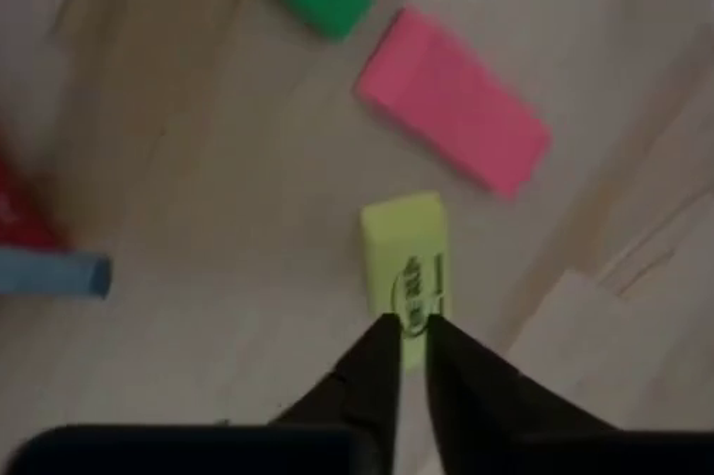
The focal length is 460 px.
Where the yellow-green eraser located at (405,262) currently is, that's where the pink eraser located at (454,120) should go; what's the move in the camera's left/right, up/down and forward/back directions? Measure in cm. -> left by 1 cm, down by 3 cm, forward by 1 cm
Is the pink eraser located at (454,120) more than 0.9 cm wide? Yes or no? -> yes
